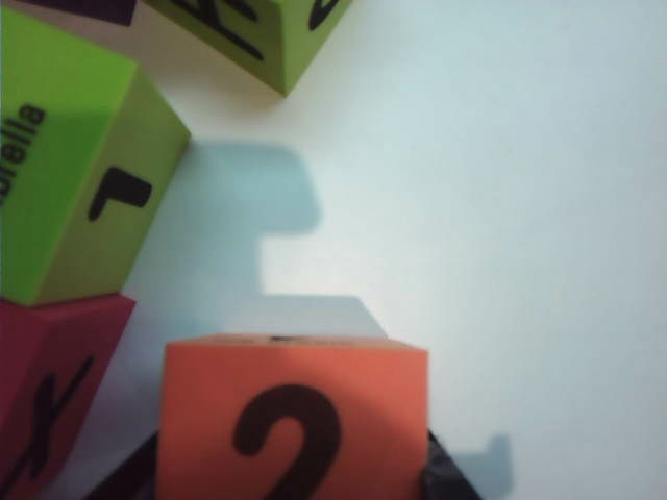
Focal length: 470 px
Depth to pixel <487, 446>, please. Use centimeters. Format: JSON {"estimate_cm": 14.4}
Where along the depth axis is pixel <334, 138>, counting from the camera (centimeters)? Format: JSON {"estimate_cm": 14.3}
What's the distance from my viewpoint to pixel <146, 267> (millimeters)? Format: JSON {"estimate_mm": 136}
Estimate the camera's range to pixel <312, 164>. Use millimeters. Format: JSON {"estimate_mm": 142}
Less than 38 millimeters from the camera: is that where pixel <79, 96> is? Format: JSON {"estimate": false}
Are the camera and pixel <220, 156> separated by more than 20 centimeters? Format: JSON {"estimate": false}
